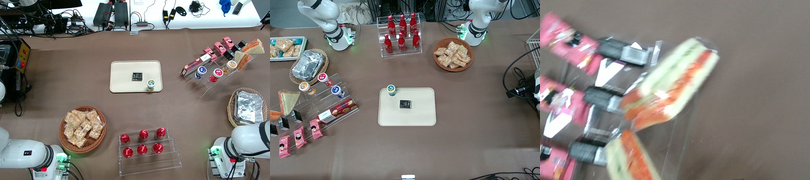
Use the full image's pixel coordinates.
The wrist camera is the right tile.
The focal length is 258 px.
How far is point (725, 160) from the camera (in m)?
0.526
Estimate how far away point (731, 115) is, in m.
0.525
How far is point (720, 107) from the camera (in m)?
0.523
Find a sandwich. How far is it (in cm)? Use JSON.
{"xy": [670, 84], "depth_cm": 27.6}
